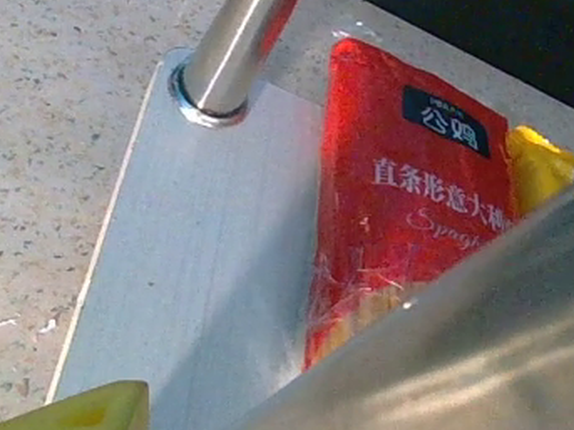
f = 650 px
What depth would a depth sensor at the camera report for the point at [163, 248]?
Approximately 19.5 cm.
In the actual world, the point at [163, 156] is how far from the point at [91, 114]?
Approximately 9.4 cm.
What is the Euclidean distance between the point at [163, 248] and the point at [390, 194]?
Approximately 7.4 cm.
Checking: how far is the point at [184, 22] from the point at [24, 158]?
Approximately 13.1 cm.
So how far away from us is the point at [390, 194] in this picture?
Approximately 21.1 cm.
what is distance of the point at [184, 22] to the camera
Approximately 34.9 cm.
